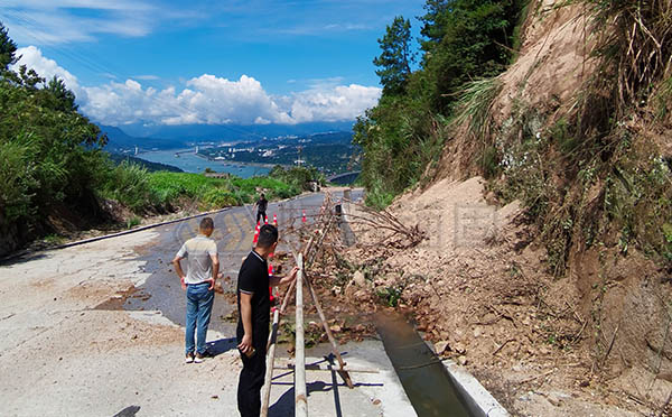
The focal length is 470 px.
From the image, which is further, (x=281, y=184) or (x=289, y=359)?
(x=281, y=184)

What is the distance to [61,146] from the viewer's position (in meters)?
17.6

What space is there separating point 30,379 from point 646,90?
26.8 feet

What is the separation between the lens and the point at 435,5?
32406mm

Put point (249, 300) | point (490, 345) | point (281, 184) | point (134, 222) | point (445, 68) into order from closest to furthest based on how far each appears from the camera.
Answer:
point (249, 300)
point (490, 345)
point (445, 68)
point (134, 222)
point (281, 184)

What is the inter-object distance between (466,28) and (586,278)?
11.3 metres

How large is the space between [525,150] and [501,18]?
842 cm

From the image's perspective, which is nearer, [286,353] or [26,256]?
[286,353]

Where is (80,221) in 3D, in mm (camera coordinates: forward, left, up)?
(18609, 10215, -514)

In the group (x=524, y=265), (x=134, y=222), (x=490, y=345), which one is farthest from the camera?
(x=134, y=222)

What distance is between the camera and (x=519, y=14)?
587 inches

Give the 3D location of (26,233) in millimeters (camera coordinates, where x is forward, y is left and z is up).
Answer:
(14805, 9834, -800)

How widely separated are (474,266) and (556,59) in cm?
484

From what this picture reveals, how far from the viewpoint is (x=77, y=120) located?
62.8 feet

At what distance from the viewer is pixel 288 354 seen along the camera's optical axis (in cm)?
609

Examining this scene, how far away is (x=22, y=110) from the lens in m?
16.6

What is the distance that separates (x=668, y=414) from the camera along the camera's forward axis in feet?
13.2

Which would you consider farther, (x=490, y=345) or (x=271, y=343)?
(x=490, y=345)

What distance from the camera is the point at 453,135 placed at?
44.3 ft

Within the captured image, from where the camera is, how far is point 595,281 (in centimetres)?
550

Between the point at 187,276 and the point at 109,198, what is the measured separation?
18.5 meters

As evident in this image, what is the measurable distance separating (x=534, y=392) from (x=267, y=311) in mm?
2808

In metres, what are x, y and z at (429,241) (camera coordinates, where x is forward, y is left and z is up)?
(9.37, -1.88, -0.66)
